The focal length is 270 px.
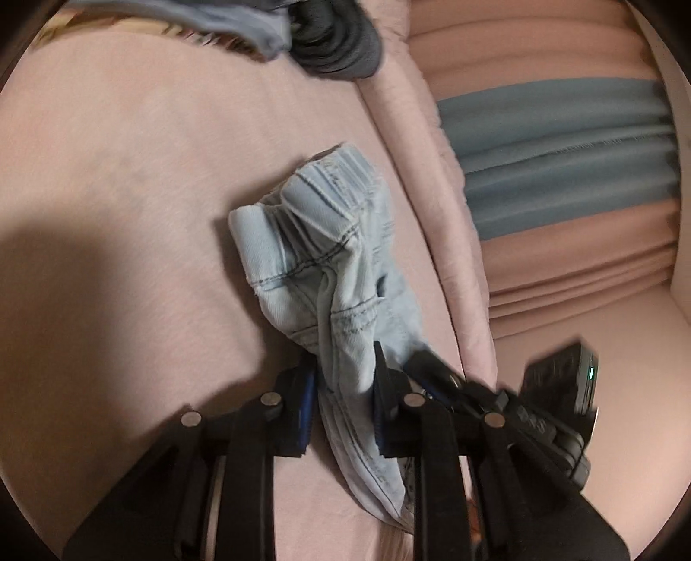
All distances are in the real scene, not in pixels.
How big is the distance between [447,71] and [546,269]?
4.061ft

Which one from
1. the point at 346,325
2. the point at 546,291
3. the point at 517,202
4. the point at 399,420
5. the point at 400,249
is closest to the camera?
the point at 399,420

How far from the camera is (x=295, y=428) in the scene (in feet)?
0.221

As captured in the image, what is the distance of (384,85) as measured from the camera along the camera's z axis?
365 millimetres

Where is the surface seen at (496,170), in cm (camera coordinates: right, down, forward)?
(72.5, -54.7, 104.6)

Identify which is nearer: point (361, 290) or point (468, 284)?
point (361, 290)

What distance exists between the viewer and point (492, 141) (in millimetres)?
978

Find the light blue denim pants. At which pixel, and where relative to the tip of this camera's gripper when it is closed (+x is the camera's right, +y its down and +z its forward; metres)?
(341, 276), offset (-0.001, -0.037, -0.034)

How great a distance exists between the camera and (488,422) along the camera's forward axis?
61mm

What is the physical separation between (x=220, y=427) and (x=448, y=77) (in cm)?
138.2

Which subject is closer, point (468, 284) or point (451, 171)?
point (468, 284)

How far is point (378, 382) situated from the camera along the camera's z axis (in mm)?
89

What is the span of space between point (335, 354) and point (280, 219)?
5.6 cm

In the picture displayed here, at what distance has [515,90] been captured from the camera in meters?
0.800

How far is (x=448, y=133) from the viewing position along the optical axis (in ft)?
3.339

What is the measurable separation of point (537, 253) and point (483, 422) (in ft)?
5.318

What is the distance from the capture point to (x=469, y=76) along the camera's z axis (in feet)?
2.761

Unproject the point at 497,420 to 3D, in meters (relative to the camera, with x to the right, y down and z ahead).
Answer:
(0.045, 0.040, 0.062)

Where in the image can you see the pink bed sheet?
[129,194]
